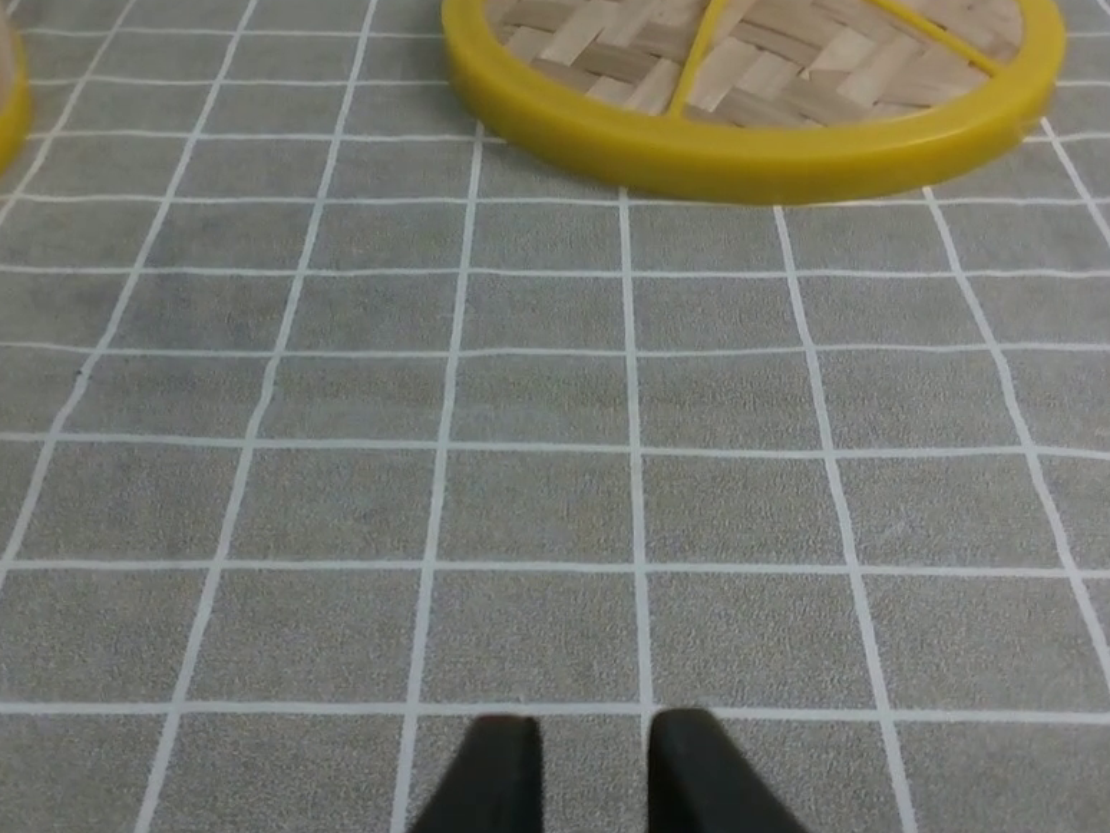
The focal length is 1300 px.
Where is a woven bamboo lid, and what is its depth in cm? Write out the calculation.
Pixel: (864, 27)
Edge pixels: (494, 30), (1023, 30)
Apparent size = 1023 - 494 = 529 px
Actual size: about 18.7 cm
Depth = focal length * actual size / apparent size = 1300 * 18.7 / 529 = 46.0 cm
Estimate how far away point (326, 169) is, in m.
0.438
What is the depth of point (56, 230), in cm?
41.0
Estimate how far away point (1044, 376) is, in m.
0.350
